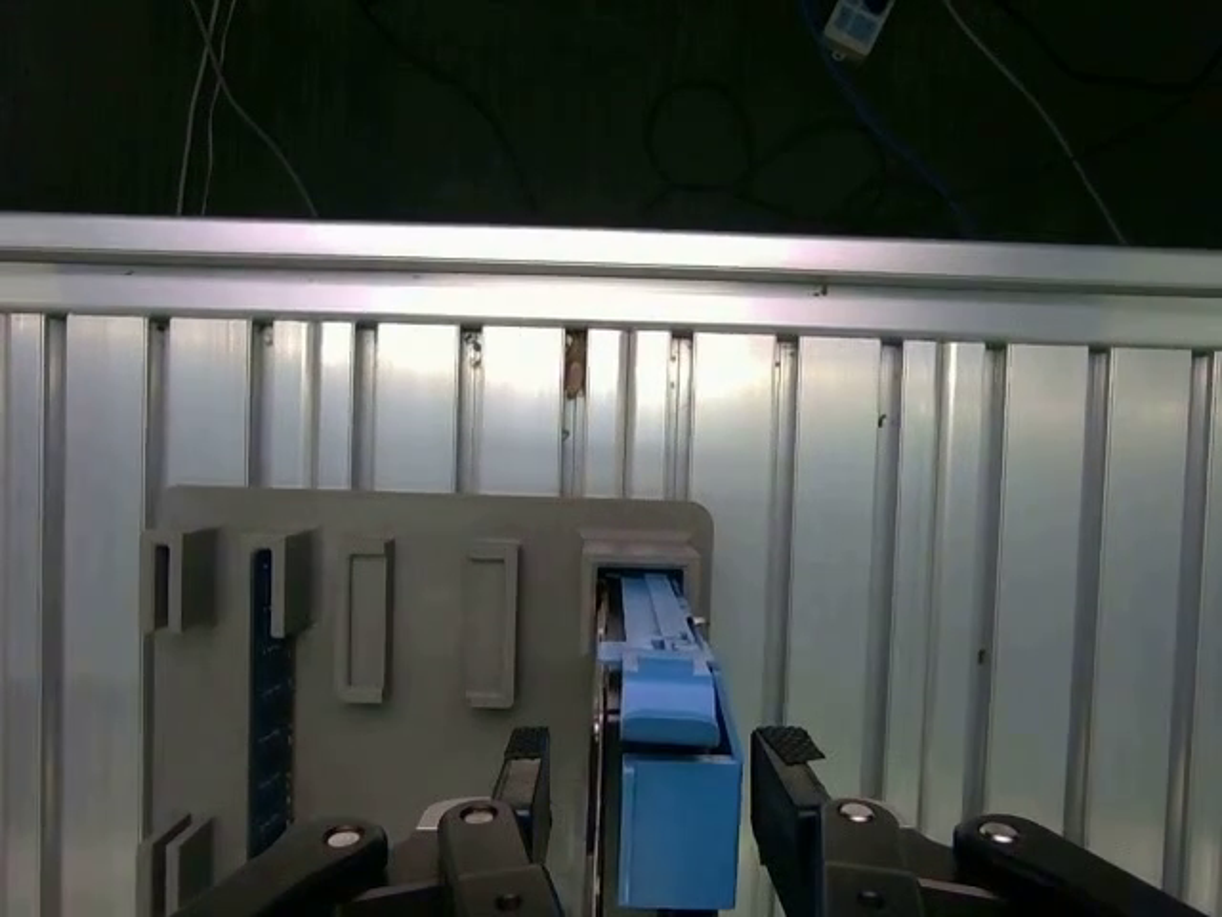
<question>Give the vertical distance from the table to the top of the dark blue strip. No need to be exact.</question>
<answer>3 centimeters</answer>
